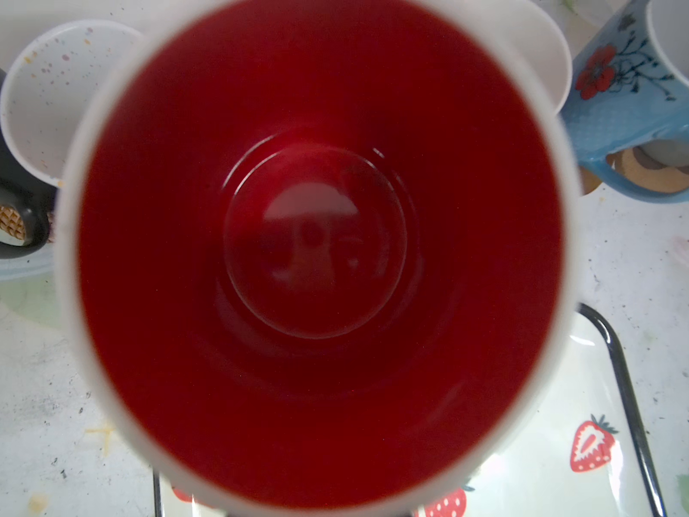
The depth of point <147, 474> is 0.208 meters.
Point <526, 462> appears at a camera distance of 0.240 meters.
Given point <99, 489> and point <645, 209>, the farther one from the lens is point <645, 209>.
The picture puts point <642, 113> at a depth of 0.185 meters.
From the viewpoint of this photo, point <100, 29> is 0.145 meters away.
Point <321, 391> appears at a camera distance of 0.090 meters.
